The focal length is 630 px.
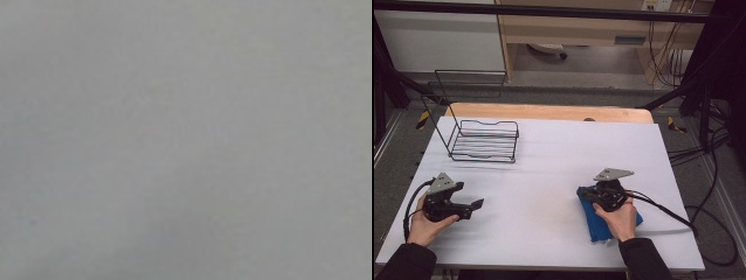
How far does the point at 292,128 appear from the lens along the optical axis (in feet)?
0.596

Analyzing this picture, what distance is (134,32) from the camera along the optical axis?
0.192 metres

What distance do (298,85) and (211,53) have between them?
1.04 inches

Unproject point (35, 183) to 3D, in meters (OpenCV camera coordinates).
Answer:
(-0.038, 0.011, 0.153)

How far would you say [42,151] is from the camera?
0.159 m

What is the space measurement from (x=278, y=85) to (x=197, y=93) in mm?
25

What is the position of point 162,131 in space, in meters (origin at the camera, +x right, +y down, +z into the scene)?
(-0.007, -0.002, 0.172)

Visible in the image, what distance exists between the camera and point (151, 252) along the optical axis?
149 millimetres

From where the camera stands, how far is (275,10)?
8.29 inches

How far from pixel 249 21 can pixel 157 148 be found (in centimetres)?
6.1

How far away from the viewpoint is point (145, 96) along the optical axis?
178 mm

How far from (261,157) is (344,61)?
1.93 inches

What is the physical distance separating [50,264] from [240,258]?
4.5 cm

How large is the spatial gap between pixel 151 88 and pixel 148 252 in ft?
0.170

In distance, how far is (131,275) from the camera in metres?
0.144

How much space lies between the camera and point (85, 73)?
17.8 centimetres

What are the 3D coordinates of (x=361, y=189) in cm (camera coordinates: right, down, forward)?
(4.4, 1.3, 17.4)

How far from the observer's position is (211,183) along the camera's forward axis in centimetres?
16.5
